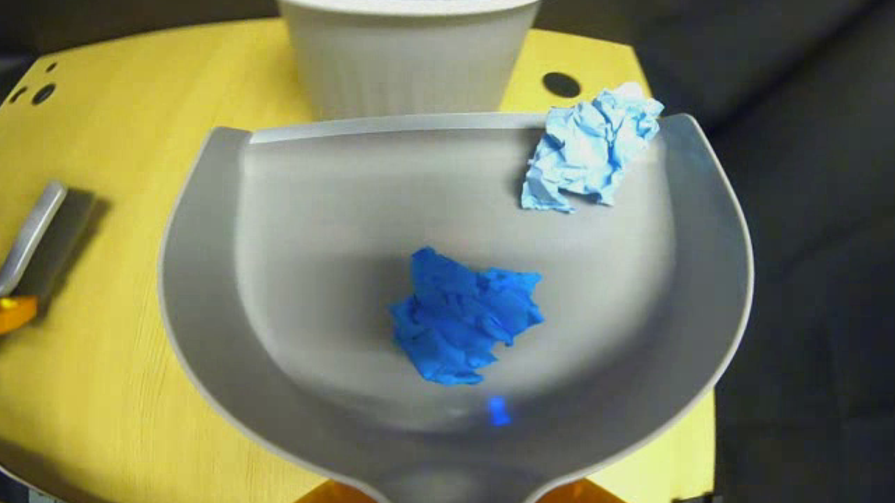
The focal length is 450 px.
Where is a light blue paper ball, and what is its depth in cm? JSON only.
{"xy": [589, 148], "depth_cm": 16.9}
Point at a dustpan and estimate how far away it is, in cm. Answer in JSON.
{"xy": [336, 238], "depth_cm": 17.1}
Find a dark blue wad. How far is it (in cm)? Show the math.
Pixel: (464, 315)
Endpoints: (394, 306), (517, 336)
Span in pixels = sqrt((517 - 394)^2 + (336 - 306)^2) = 127 px
Actual span: about 4.6 cm
Distance from the camera = focal length * actual span / span in pixels = 450 * 4.6 / 127 = 16.3 cm
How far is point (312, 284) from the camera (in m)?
0.17
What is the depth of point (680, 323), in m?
0.14
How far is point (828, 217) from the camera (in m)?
0.49
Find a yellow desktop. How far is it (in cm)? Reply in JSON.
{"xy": [111, 362], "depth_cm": 30.5}
